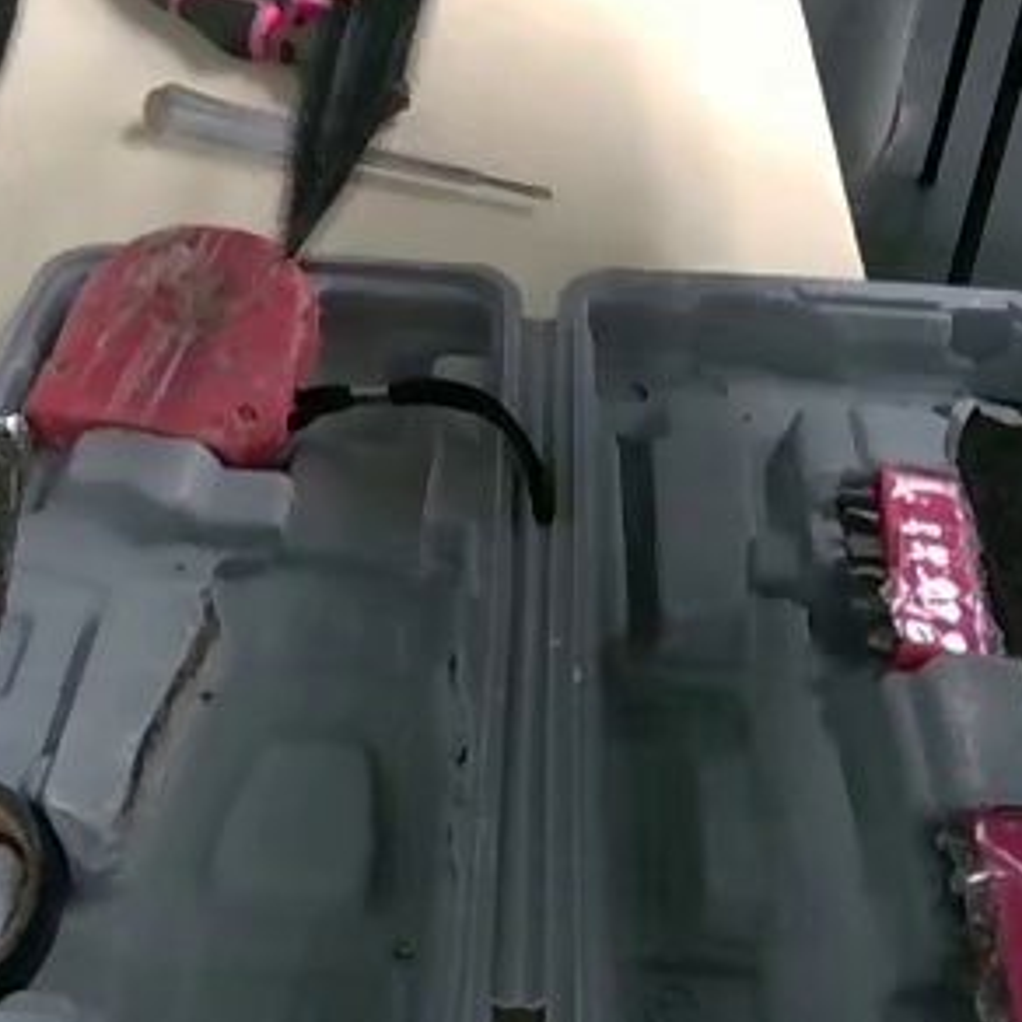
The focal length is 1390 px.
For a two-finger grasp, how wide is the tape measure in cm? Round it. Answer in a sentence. The tape measure is approximately 6 cm in width.
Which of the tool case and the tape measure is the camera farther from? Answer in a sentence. Of the tool case and the tape measure, the one farther from the camera is the tape measure.
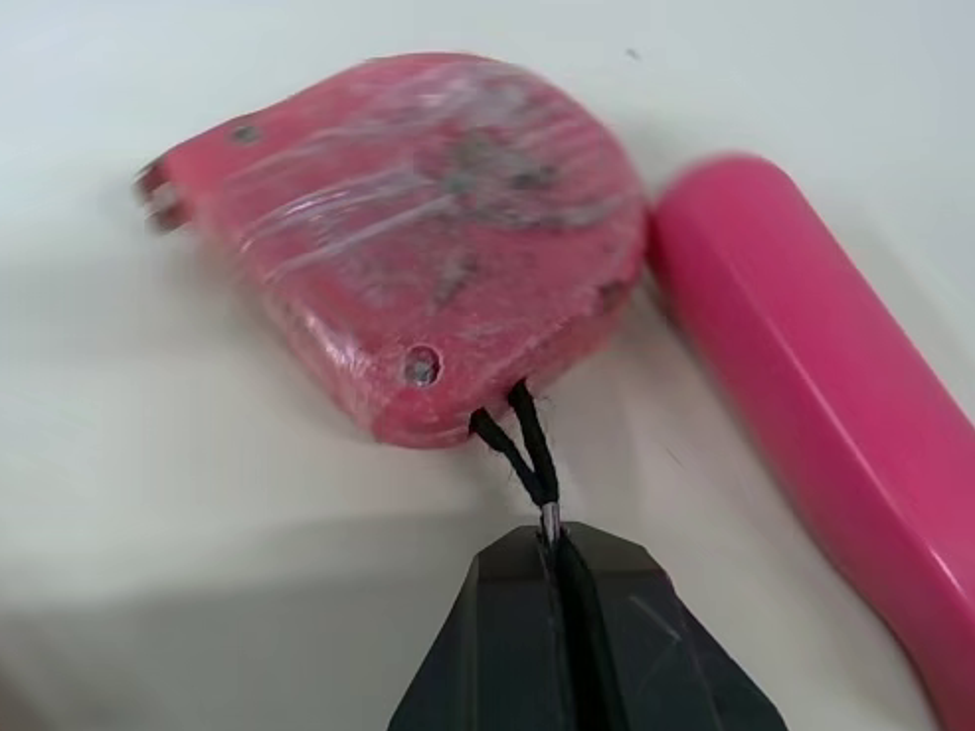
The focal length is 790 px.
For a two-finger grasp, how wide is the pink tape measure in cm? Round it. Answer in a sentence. The pink tape measure is approximately 6 cm in width.
